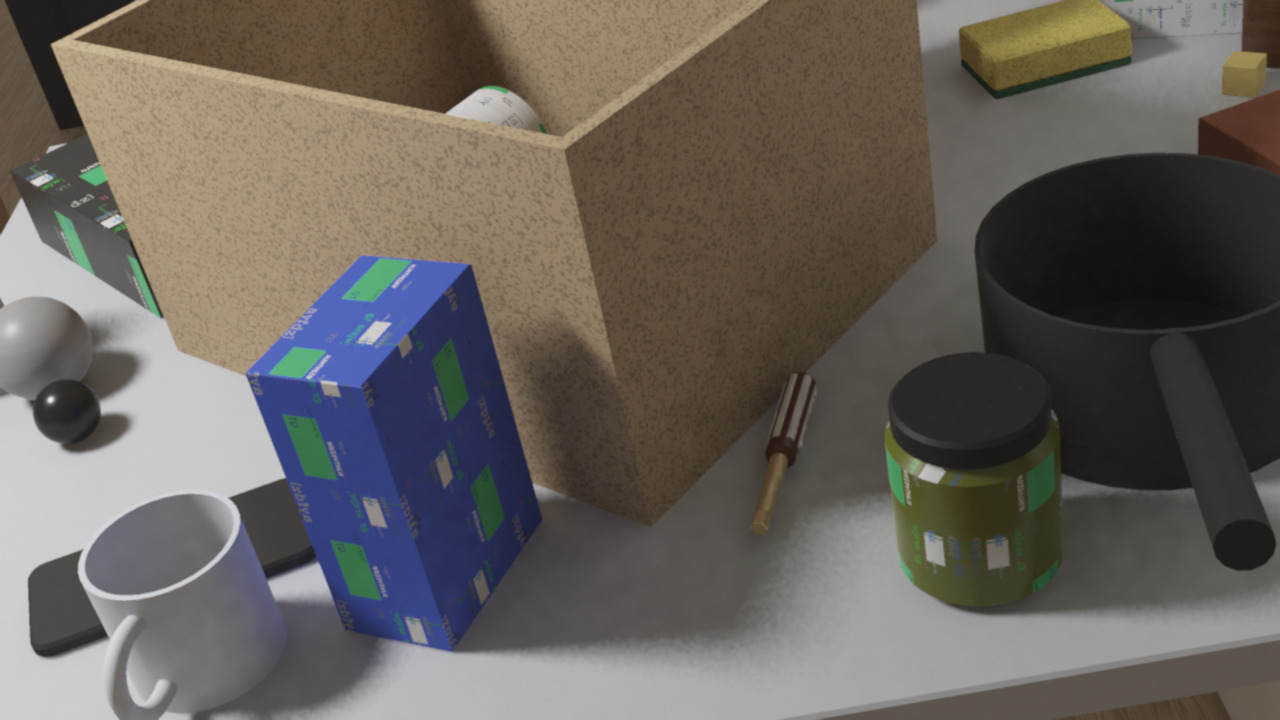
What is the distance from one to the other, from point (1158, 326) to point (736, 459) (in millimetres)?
246

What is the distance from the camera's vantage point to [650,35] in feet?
3.426

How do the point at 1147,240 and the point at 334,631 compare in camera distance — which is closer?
the point at 334,631

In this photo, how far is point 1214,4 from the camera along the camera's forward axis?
1151 millimetres

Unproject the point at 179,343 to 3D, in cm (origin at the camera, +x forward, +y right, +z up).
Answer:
(105.0, -30.3, 1.1)

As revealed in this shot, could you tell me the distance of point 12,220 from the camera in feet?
4.180

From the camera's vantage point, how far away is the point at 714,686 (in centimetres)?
72.6

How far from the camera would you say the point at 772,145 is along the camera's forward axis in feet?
2.724

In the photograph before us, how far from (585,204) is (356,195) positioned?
0.159 metres

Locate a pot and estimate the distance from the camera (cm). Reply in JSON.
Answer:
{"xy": [1149, 276], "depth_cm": 89.5}

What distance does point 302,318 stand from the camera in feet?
2.432

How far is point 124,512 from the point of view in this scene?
788 mm

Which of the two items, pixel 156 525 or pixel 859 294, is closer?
pixel 156 525

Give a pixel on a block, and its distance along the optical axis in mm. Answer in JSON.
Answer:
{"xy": [1244, 74], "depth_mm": 1072}

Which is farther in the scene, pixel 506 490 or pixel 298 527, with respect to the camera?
pixel 298 527

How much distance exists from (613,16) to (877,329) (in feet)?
0.945

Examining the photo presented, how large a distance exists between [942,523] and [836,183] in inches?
9.89

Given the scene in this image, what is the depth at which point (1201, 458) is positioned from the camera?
0.622 m

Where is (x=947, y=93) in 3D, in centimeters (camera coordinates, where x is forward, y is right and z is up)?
(116.4, 22.4, 19.4)
